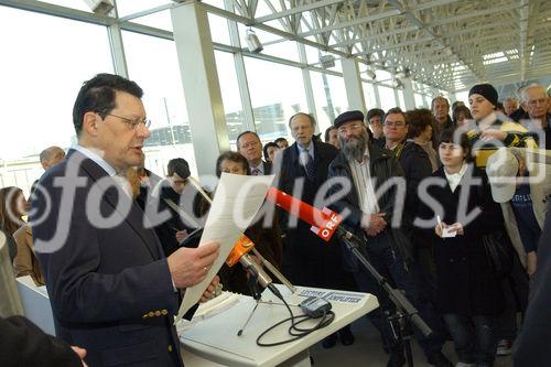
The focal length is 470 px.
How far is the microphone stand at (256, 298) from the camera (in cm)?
166.7
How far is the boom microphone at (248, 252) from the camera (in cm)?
165.7
